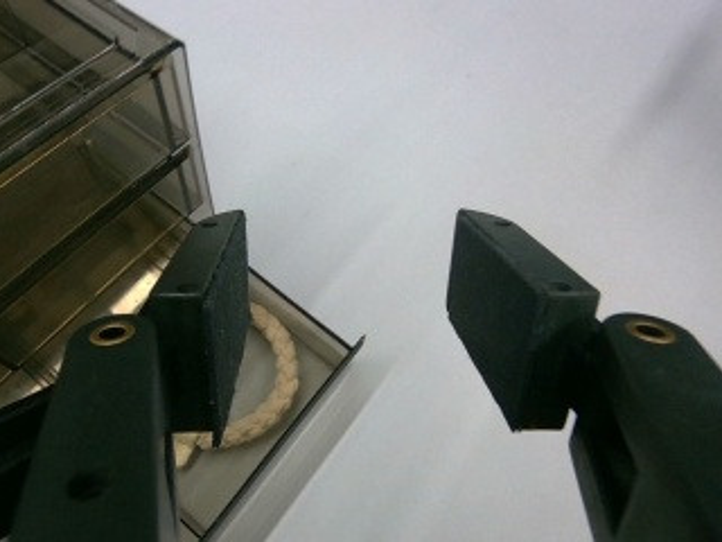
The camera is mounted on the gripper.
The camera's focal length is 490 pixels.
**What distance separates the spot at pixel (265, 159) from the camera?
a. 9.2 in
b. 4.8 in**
a

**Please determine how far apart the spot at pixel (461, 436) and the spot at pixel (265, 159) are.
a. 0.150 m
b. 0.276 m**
a

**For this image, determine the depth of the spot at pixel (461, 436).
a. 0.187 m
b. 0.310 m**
a

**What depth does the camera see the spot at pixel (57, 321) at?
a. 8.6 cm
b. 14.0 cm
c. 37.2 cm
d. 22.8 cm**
b

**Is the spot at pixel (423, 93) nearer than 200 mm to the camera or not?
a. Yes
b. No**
b

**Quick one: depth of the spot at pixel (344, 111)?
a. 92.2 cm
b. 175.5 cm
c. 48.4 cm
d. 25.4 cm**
d

